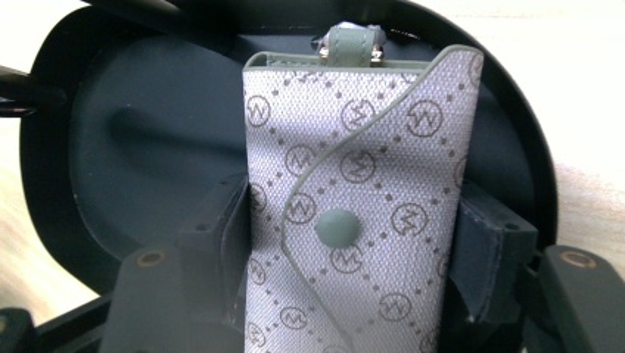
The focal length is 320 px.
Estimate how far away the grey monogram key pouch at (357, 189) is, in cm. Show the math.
Physical span: about 5.1 cm
Endpoints: (251, 189), (460, 189)
Span in the image = 460 - 251 = 209 px
Depth = focal length * physical span / span in the image = 320 * 5.1 / 209 = 7.8 cm
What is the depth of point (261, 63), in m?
0.080
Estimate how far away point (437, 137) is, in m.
0.069
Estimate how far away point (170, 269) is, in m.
0.062
